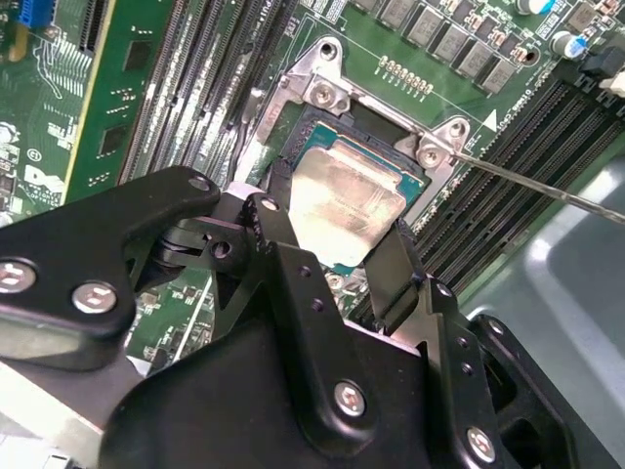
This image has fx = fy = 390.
distance from camera to pixel (601,318)? Answer in a sentence.
The depth of pixel (601,318) is 13.6 cm.

distance from camera to pixel (218,401)? Answer in a sentence.
The depth of pixel (218,401) is 5.8 cm.

distance from camera to pixel (249,277)? Answer in a sentence.
The depth of pixel (249,277) is 9.7 cm.

